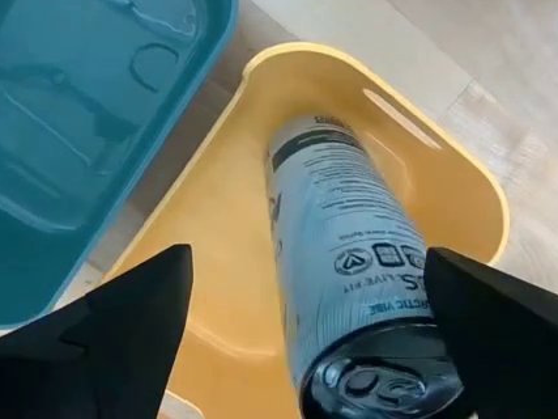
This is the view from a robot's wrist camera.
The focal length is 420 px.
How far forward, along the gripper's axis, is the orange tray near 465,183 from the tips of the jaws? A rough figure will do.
9 cm.

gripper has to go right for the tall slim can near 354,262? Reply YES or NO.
YES.

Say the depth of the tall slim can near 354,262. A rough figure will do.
12 cm.

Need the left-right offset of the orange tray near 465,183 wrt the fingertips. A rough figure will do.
Right: 8 cm.

